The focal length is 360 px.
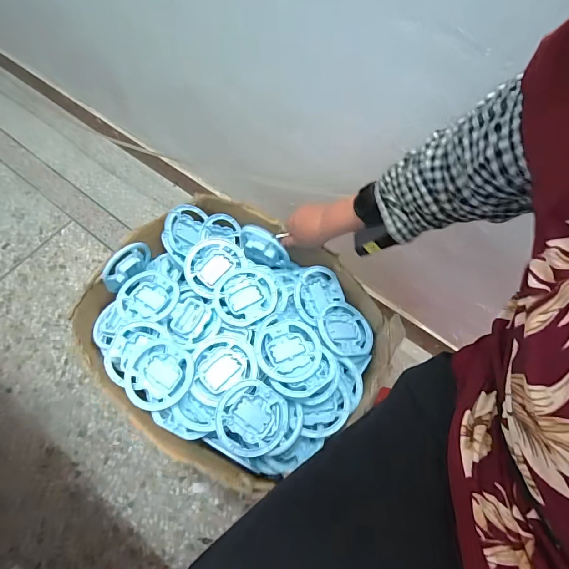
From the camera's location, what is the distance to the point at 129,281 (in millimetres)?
628

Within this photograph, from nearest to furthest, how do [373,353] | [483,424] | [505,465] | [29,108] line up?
[505,465], [483,424], [373,353], [29,108]

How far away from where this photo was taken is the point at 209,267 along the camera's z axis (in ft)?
2.082

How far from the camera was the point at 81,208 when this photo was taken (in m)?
1.181

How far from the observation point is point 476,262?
2.301 ft

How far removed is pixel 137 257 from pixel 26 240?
744 millimetres

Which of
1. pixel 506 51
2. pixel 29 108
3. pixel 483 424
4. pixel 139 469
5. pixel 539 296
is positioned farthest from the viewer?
pixel 29 108

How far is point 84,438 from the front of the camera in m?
0.893

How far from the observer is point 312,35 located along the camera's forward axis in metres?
0.515

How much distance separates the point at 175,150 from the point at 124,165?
0.286m

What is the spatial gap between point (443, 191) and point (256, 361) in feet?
1.149

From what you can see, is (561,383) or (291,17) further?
(291,17)

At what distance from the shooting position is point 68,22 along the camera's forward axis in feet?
3.035

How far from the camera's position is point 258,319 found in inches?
23.29

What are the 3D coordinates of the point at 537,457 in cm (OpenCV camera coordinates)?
(14.5, 9.9, 20.5)

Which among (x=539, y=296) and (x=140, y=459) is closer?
(x=539, y=296)

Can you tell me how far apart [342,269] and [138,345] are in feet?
1.182

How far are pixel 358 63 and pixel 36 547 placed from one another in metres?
1.140

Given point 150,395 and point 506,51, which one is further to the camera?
point 150,395

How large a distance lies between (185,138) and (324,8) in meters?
0.669

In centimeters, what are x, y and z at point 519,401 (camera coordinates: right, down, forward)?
(14.4, 7.2, 21.9)

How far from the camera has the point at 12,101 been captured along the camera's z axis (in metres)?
1.352

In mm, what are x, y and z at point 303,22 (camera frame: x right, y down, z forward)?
(27, -371, 507)
